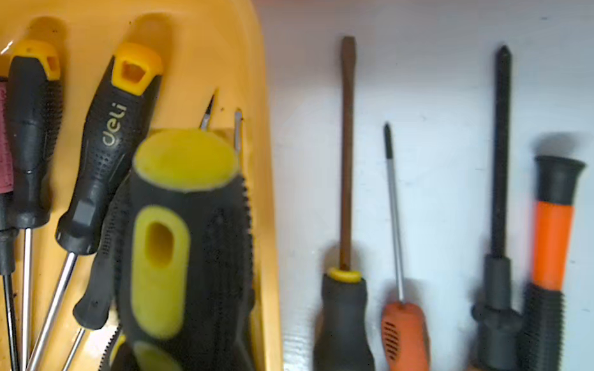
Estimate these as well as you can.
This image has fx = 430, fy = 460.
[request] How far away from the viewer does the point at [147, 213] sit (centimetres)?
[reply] It's 6.3 cm away.
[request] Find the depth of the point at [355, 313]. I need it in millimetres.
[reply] Roughly 206 mm.
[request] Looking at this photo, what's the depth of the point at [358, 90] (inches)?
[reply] 8.2 in.
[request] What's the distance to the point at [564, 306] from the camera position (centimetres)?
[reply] Roughly 22.6 cm from the viewpoint.
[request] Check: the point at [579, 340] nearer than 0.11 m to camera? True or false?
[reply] false
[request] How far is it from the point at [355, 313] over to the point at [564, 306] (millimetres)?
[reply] It comes to 85 mm.
